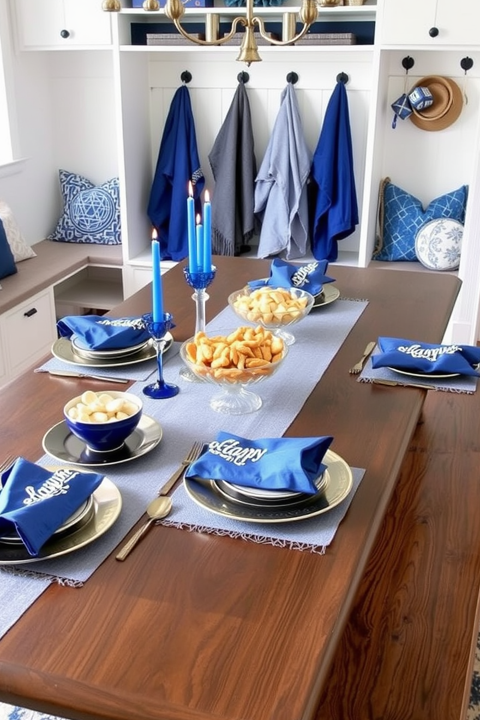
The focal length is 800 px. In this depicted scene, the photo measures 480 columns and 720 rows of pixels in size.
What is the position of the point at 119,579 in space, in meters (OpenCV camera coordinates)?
(-0.19, 0.34, 1.25)

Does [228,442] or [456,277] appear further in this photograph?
[456,277]

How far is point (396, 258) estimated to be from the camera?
417 centimetres

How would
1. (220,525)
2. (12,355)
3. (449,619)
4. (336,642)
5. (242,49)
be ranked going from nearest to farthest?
(336,642) → (220,525) → (449,619) → (242,49) → (12,355)

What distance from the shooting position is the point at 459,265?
396cm

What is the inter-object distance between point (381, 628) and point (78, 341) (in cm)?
101

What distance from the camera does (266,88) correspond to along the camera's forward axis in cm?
412

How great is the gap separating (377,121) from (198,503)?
9.18 ft

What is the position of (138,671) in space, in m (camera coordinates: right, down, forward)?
(-0.13, 0.41, 1.07)

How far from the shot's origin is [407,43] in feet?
11.6

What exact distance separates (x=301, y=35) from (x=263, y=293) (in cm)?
64

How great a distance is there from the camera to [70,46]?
13.1 ft

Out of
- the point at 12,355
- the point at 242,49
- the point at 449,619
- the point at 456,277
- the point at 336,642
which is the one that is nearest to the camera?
the point at 336,642

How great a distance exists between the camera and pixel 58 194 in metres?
4.58

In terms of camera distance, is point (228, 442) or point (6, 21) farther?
point (6, 21)

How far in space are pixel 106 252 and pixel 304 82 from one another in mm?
1363

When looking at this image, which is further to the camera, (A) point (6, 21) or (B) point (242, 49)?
(A) point (6, 21)

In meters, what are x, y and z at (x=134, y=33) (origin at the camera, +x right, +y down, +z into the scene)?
(-0.54, -1.66, 4.07)

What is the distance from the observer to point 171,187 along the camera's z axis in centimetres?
431

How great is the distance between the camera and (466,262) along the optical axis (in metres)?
3.84

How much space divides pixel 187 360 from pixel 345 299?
0.93 m

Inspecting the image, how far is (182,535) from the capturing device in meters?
1.36

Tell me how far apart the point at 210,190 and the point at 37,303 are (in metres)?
1.16
